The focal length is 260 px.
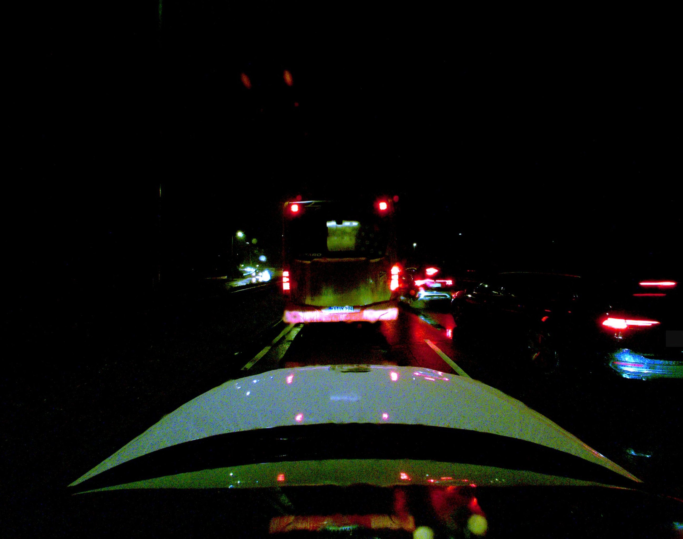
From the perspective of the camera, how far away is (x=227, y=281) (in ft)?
119

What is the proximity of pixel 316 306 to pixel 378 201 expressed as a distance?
104 inches

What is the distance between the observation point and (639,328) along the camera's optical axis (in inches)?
110

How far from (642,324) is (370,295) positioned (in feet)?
12.6

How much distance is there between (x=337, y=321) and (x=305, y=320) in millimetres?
671

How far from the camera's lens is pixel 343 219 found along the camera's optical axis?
18.1 feet

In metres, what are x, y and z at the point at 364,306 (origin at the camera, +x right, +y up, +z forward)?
(0.39, -0.81, 5.48)

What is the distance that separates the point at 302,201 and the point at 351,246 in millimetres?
1426

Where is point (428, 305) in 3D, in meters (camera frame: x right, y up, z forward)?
(3.21, -1.43, 9.95)

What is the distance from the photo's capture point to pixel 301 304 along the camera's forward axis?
5.48 meters

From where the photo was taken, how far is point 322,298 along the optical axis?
18.0 feet

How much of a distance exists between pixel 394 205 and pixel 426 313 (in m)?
4.33

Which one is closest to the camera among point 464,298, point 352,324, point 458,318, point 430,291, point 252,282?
point 352,324

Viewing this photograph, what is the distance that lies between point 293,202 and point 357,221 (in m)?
1.45

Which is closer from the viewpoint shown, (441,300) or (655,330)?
(655,330)

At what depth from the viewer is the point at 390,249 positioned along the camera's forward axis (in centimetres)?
552

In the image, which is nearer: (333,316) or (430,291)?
(333,316)

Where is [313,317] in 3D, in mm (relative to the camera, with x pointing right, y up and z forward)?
(-714, -1057, 5505)

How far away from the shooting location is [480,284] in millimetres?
5740

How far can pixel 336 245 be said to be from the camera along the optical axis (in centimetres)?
548

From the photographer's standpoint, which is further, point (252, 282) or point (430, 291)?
point (252, 282)

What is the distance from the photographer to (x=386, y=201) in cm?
558

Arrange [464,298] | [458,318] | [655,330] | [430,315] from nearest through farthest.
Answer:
[655,330] < [464,298] < [458,318] < [430,315]
